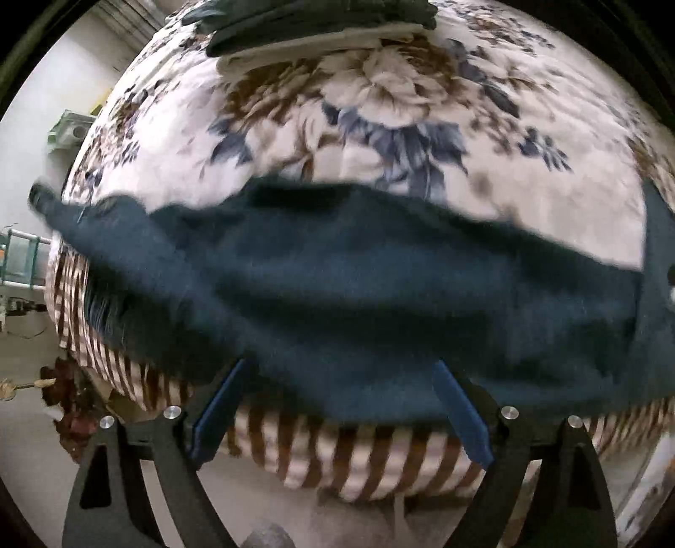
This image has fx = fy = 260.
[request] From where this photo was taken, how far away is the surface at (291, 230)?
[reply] The surface at (291, 230) appears at a camera distance of 0.190 m.
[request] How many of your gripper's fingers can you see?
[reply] Two fingers.
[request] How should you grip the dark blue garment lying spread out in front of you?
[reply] Pinch it gently by an edge and lift slowly so that you don't grab the bedding underneath.
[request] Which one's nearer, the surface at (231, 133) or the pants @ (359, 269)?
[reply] Out of the surface at (231, 133) and the pants @ (359, 269), closest to the camera is the pants @ (359, 269).
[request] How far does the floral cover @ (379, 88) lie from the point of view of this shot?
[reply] From the viewpoint of this photo, the floral cover @ (379, 88) is 0.212 m away.
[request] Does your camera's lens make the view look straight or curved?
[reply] The view looks curved, with wide-angle distortion and dark corners.
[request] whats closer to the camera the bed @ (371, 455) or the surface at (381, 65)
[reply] Between the bed @ (371, 455) and the surface at (381, 65), the one closer to the camera is the bed @ (371, 455).
